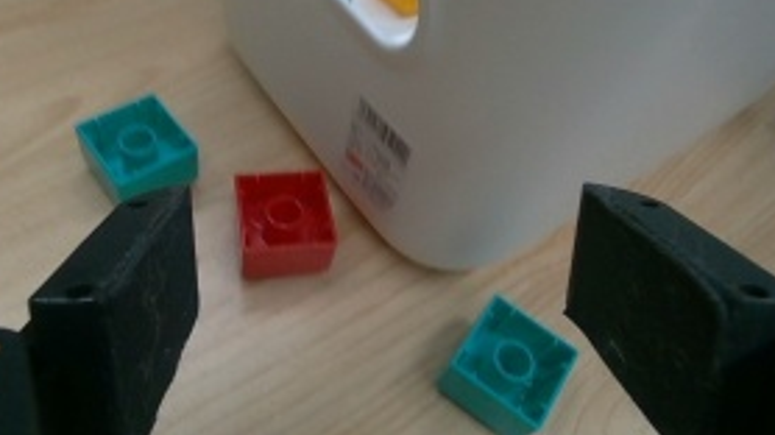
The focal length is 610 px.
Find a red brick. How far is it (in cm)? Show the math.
Location: (288, 224)
Opposite edges: (282, 170), (291, 273)
Size in the image = √((291 - 282)² + (273 - 170)²) = 103 px
True size ≈ 3.6 cm
Distance = focal length × true size / size in the image = 610 × 3.6 / 103 = 21.3 cm
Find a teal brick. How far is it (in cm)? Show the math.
Location: (137, 143)
Opposite edges: (92, 169), (185, 132)
Size in the image = √((185 - 92)² + (169 - 132)²) = 100 px
True size ≈ 3.5 cm
Distance = focal length × true size / size in the image = 610 × 3.5 / 100 = 21.4 cm
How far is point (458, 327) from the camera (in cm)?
21.6
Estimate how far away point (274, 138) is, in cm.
25.3
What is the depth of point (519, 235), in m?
0.203
